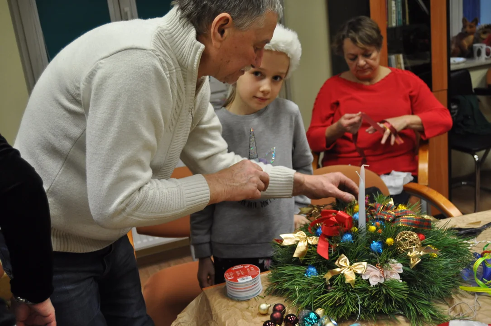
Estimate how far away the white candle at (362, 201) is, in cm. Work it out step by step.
Endpoints: (362, 165), (361, 230)
Actual span ≈ 15.1 cm
Span in the image = √((362 - 361)² + (230 - 165)²) = 65 px
Focal length ≈ 420 px
Distance = focal length × actual span / span in the image = 420 × 15.1 / 65 = 97.6 cm
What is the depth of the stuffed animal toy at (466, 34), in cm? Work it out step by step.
Endpoints: (465, 17), (455, 57)
Actual span ≈ 30.9 cm
Span in the image = √((465 - 455)² + (57 - 17)²) = 41 px
Distance = focal length × actual span / span in the image = 420 × 30.9 / 41 = 316.5 cm
